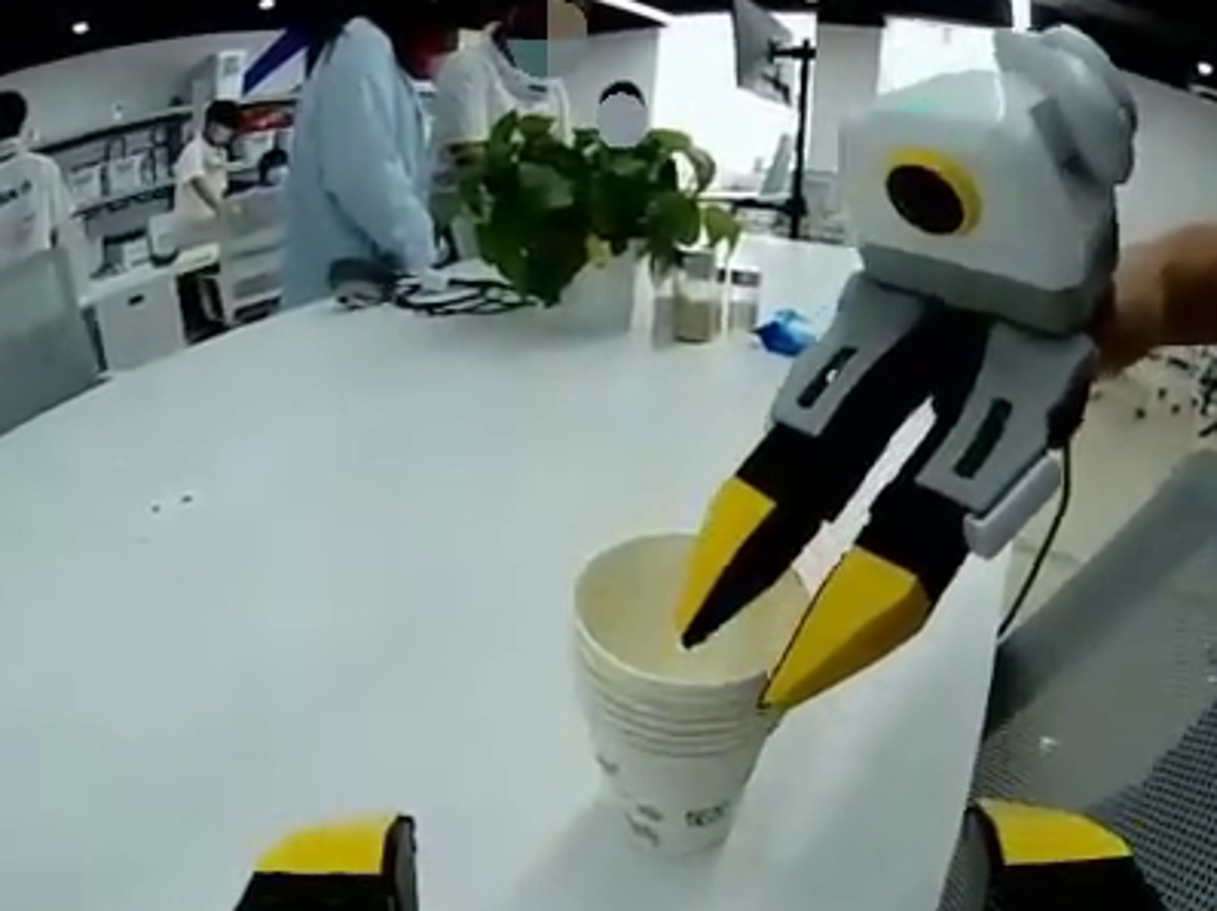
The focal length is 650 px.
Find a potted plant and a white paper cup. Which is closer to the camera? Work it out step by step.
Potted plant: pixel (564, 209), depth ≈ 68.8 cm
White paper cup: pixel (680, 729), depth ≈ 18.0 cm
Compare the depths: 18.0 < 68.8
Closer to the camera: white paper cup
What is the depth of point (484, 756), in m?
0.27
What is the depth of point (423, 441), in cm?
54.4
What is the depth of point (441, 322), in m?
0.90
